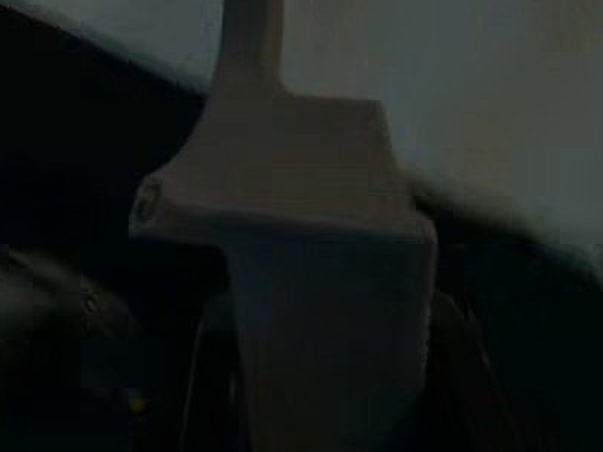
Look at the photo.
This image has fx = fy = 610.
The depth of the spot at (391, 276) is 7.0 cm.
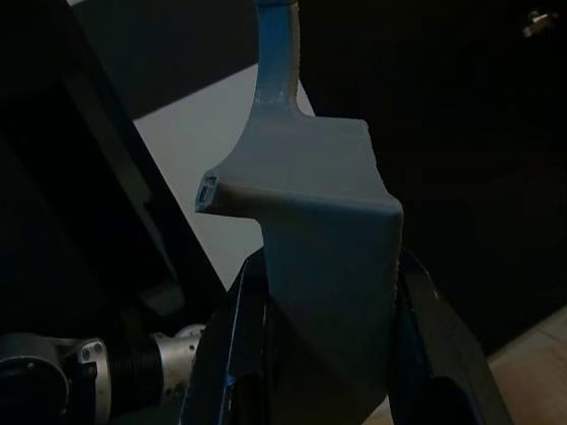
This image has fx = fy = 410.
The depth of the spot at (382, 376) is 8.1 cm.
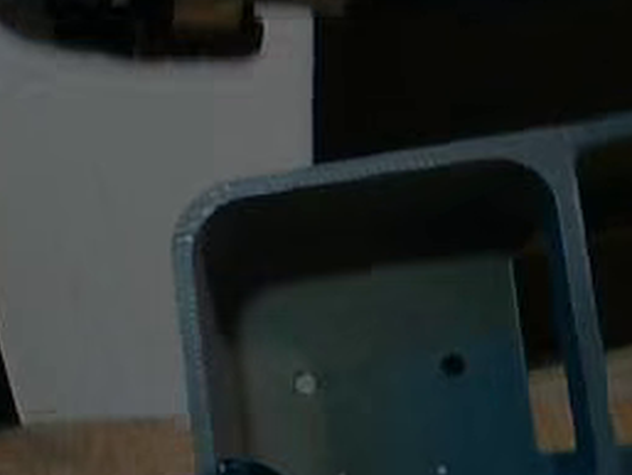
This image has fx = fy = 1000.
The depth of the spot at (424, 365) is 13.0 cm.
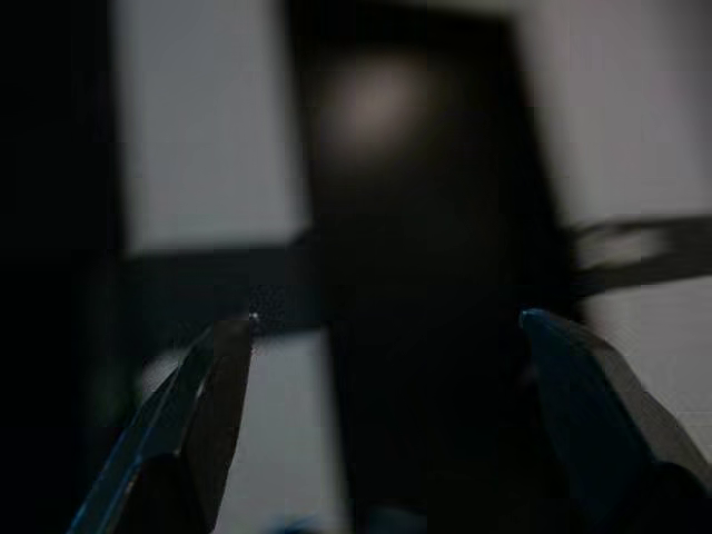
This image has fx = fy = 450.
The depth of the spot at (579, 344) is 8.6 cm.
